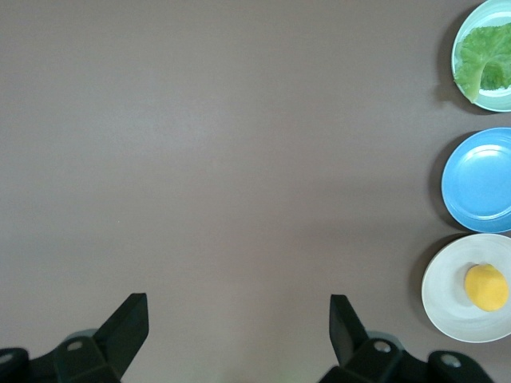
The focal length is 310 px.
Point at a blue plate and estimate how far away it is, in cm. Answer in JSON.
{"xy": [476, 179], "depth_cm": 58.6}
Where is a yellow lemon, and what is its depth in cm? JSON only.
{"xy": [487, 289], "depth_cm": 56.3}
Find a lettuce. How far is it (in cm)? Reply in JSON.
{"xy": [483, 68], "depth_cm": 54.0}
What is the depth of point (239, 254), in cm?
63.1
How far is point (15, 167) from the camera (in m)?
0.619
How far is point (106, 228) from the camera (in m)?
0.631
